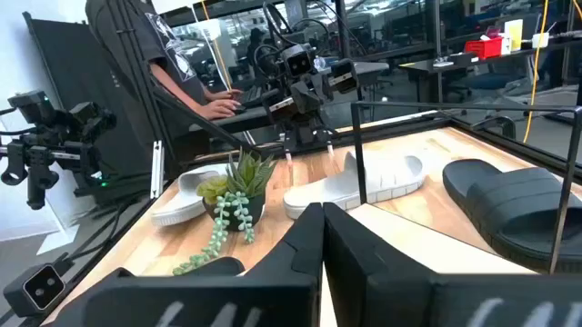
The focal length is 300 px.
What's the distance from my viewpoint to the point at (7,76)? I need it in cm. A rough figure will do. about 247cm
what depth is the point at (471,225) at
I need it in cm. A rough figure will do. about 38cm
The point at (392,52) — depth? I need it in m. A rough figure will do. about 3.56m
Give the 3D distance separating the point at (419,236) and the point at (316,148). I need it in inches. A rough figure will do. about 19in
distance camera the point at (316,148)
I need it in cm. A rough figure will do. about 76cm
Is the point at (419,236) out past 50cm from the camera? no
